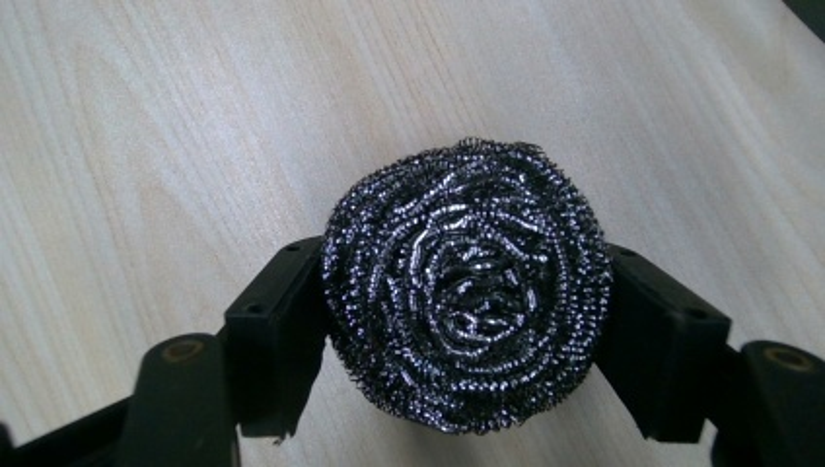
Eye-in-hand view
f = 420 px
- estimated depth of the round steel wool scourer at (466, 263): 6.7 centimeters
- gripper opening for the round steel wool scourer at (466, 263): 4.8 centimeters
